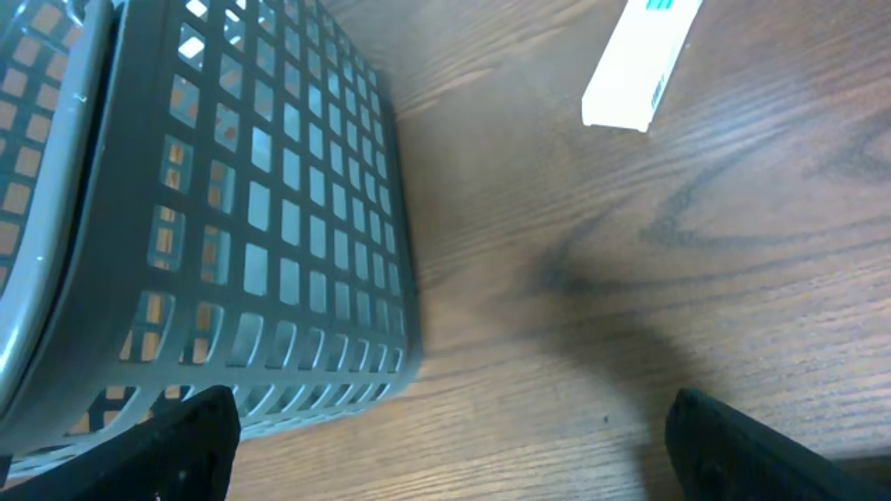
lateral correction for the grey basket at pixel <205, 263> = Left.
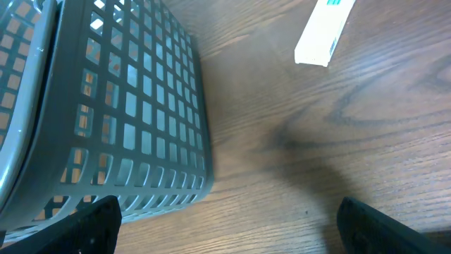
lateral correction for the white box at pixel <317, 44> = Right.
